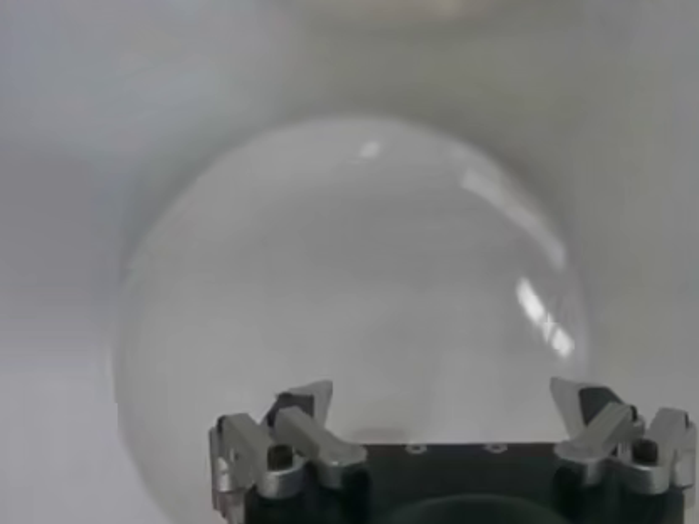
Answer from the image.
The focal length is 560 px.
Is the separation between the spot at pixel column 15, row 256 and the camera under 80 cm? Yes.
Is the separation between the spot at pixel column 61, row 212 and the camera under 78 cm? Yes.
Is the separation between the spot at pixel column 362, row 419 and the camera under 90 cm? Yes.
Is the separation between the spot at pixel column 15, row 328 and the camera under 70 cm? Yes.
